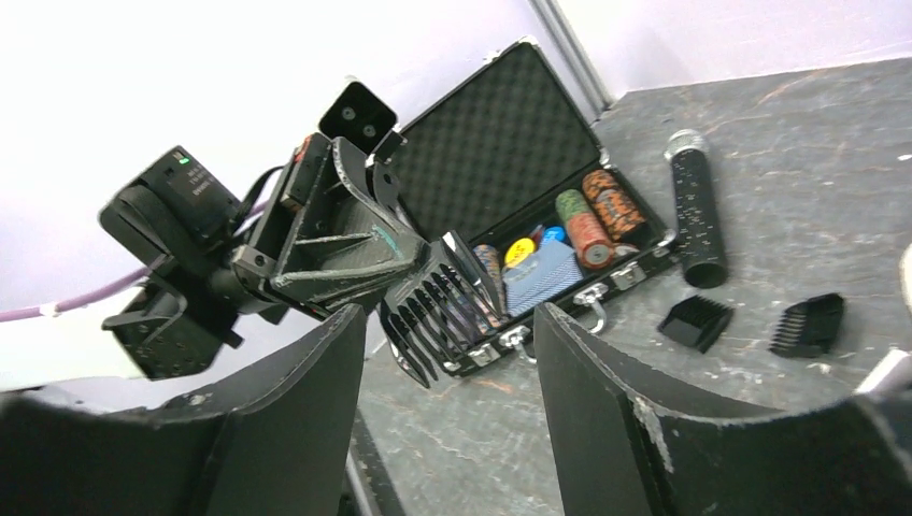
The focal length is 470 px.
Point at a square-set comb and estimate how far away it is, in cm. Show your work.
Location: (806, 335)
Endpoints: (797, 357), (820, 296)
Span in the image = sqrt((820 - 797)**2 + (357 - 296)**2) = 65 px
True span ~ 5.0 cm
Distance from the camera = focal length * true span / span in the image = 470 * 5.0 / 65 = 36.2 cm
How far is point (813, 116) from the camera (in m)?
0.505
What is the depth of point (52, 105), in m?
0.568
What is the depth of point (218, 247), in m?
0.300
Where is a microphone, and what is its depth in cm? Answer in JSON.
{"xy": [704, 262], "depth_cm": 41.6}
